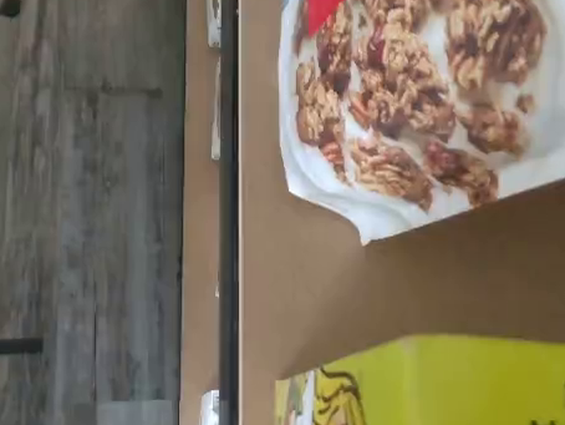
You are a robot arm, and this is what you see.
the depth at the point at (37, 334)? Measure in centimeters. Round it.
The depth is 94cm.

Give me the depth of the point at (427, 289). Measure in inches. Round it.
11in from the camera.

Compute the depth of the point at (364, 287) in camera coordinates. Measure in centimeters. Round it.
It's about 27cm away.

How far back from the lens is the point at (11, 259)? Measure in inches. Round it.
Roughly 38in.

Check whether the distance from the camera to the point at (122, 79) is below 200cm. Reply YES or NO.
YES

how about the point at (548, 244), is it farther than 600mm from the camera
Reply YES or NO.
NO

